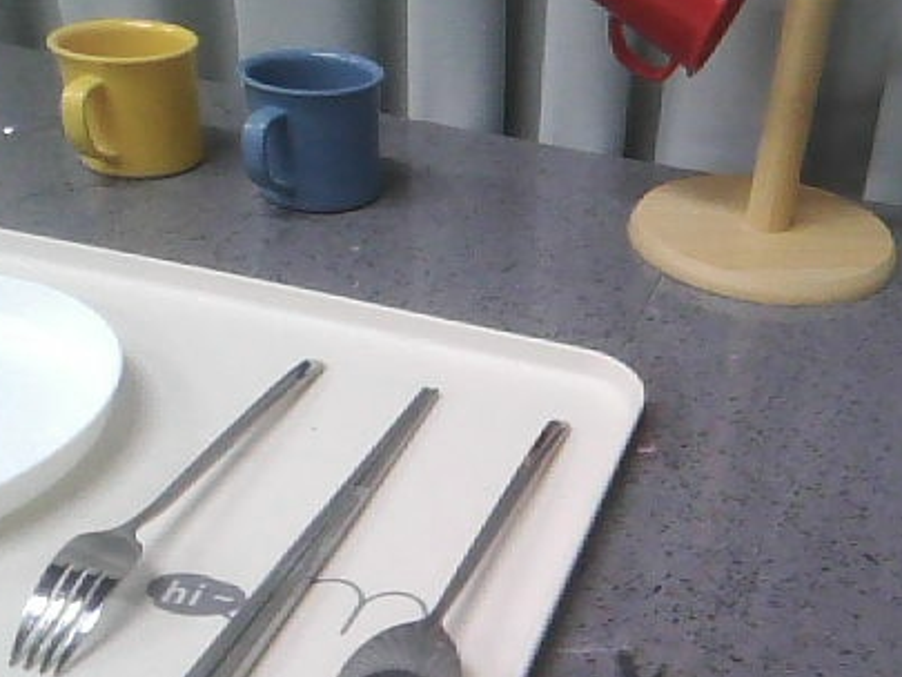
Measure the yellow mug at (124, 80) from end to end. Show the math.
Real span ≈ 9.4 cm
Opposite edges: (121, 18), (130, 178)
Apparent span = √((130 − 121)² + (178 − 18)²) = 160 px
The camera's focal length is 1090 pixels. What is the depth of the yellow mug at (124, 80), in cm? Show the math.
Depth = focal length × real span / apparent span = 1090 × 9.4 / 160 = 64.0 cm
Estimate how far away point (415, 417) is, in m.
0.44
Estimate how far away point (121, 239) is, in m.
0.55
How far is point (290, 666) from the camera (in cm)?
33.3
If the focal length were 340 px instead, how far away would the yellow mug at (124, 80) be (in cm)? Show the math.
Depth = focal length × real span / apparent span = 340 × 9.4 / 160 = 20.0 cm
